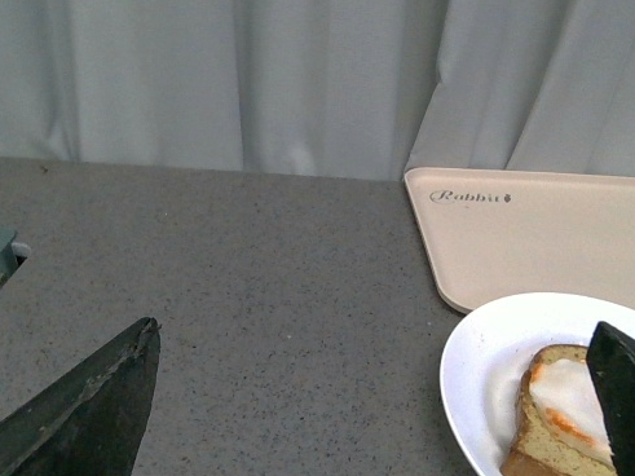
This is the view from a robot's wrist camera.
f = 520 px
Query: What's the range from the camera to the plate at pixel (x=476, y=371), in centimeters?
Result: 36.7
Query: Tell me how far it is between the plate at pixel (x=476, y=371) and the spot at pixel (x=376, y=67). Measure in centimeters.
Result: 35.4
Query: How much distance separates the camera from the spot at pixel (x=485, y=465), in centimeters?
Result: 31.1
